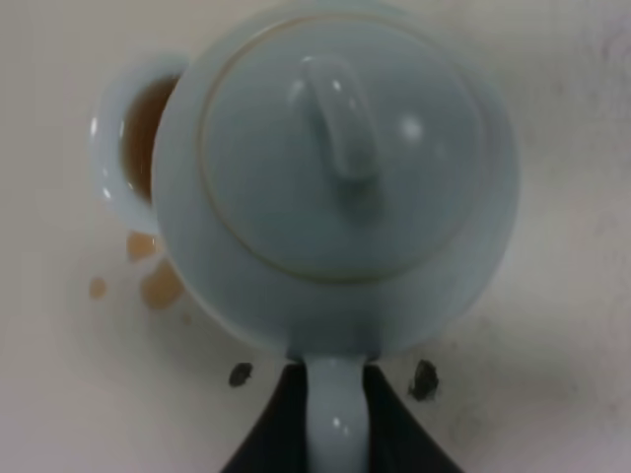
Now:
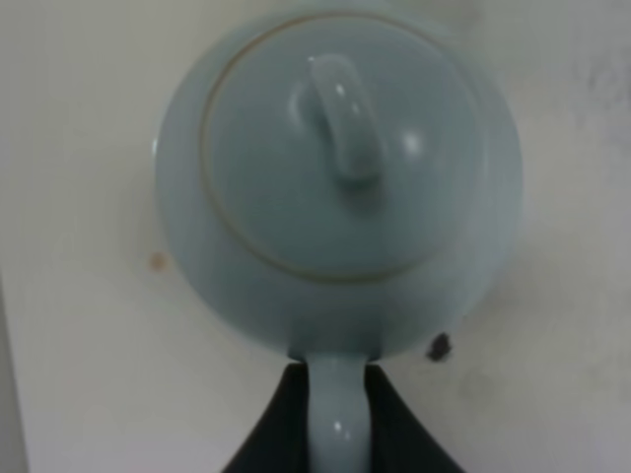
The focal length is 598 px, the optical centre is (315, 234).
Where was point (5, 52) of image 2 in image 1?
out of view
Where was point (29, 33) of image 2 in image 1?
out of view
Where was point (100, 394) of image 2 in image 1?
[36, 445]
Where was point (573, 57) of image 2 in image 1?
[588, 28]
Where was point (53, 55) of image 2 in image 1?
[7, 57]
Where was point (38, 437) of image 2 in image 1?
out of view
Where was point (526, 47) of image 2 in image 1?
[533, 19]
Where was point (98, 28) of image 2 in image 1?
[55, 24]
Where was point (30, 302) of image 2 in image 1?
out of view
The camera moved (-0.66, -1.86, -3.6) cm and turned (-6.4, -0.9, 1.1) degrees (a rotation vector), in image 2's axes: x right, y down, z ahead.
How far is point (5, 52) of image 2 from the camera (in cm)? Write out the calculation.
Match in image 1: out of view, so can't triangulate
Depth by eye ≈ 31.6 cm
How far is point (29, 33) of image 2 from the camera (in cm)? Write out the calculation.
Match in image 1: out of view, so can't triangulate
Depth by eye ≈ 30.5 cm
